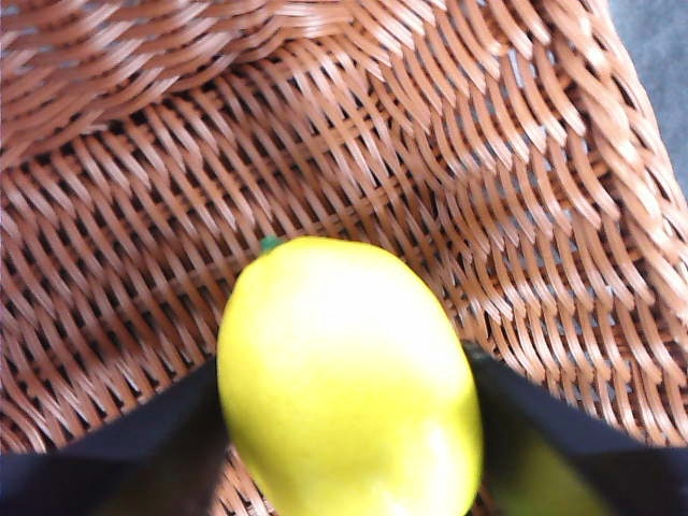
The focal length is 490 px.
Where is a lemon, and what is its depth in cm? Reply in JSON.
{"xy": [350, 377], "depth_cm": 8.9}
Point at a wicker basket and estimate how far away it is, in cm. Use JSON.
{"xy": [452, 160], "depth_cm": 13.8}
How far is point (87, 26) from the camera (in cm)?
10.5
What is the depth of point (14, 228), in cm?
12.8
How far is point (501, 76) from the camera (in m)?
0.117
